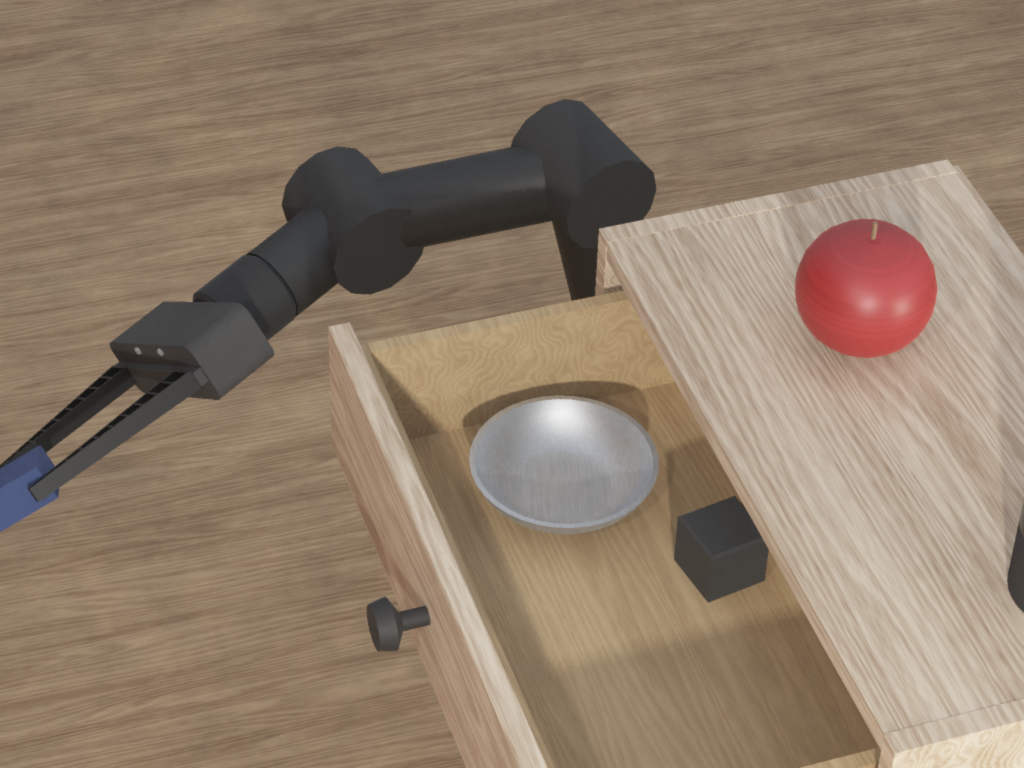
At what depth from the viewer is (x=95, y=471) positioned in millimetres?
2100

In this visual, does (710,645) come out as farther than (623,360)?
No

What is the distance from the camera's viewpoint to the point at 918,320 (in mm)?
1396

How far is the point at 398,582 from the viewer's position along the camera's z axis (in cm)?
141.7

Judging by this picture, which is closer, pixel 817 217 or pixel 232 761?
pixel 817 217

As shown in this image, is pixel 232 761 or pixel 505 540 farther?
pixel 232 761

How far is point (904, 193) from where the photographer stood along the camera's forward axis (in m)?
1.529

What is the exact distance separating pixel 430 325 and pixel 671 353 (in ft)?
2.694

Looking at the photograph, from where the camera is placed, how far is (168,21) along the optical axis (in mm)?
2536

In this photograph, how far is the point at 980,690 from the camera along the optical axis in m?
1.261

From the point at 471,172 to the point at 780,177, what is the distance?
74.9cm

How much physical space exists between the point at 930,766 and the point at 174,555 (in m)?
0.905

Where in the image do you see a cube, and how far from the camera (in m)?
(720, 549), 1.414 m

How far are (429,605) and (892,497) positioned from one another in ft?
0.768

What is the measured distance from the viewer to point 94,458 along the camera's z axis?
1.584m

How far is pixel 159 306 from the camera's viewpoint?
1706 mm

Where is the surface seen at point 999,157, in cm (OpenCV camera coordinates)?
(42.8, -19.9, 241.5)

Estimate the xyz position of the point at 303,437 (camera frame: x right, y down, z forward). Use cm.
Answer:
(-16.2, 4.2, 213.3)
